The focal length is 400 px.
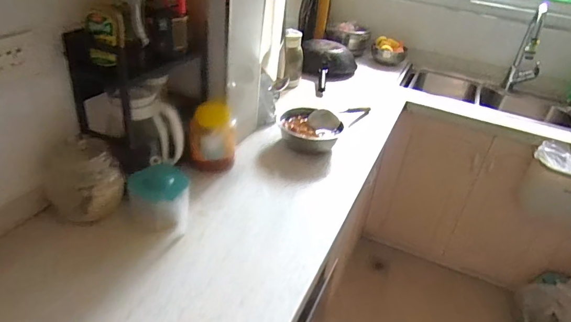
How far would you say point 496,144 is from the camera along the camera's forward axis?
150.5 centimetres

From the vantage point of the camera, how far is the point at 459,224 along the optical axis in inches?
69.55

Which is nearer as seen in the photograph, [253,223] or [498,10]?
[253,223]

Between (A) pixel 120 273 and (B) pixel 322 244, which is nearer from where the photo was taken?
(A) pixel 120 273

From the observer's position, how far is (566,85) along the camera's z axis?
1.718 meters

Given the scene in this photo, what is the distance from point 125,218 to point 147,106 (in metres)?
0.241

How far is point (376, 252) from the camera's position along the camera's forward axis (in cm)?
176.8

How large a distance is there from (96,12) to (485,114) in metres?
1.549

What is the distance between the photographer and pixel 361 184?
1.050 metres

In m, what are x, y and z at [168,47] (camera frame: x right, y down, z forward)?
(-0.257, -0.248, 0.870)

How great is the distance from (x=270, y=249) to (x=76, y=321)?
365mm

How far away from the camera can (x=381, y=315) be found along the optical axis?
164.9cm

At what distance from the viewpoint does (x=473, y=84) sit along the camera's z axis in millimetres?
1957

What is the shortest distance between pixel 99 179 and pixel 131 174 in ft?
0.229

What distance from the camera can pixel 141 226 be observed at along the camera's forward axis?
0.828 meters

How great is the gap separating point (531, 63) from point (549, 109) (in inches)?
9.12

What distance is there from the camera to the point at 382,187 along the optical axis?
188.4 centimetres

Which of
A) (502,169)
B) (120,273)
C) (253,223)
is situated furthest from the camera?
(502,169)

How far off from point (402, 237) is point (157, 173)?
4.588 feet

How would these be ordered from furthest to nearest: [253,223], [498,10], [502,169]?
[498,10], [502,169], [253,223]

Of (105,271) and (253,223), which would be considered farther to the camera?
(253,223)

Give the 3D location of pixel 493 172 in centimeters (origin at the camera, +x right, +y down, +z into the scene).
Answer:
(82.2, 4.5, 157.0)

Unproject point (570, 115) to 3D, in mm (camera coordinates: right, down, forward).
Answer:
(1251, -199, 1740)
